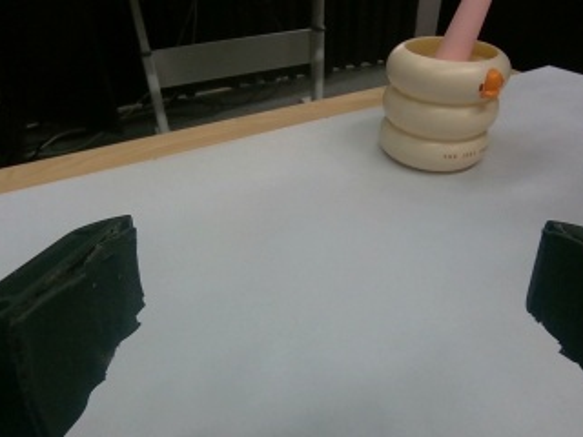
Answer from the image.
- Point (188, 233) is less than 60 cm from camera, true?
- yes
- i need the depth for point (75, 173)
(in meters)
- 0.412 m
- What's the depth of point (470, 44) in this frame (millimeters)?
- 327 mm
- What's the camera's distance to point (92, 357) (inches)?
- 2.7 in
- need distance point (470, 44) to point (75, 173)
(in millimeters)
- 397 mm
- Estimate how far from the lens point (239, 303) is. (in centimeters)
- 24.8 cm
